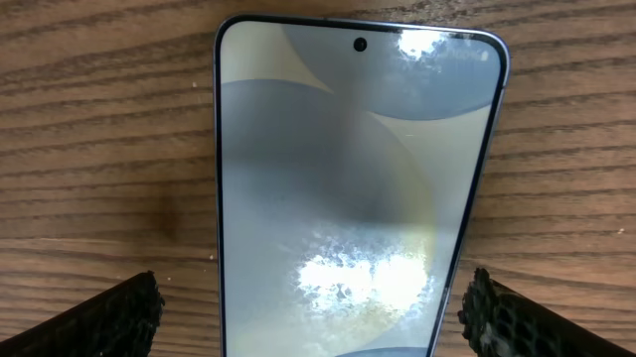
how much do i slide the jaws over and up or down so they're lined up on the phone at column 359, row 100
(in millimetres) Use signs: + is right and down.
12, -53

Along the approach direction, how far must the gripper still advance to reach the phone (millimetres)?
17

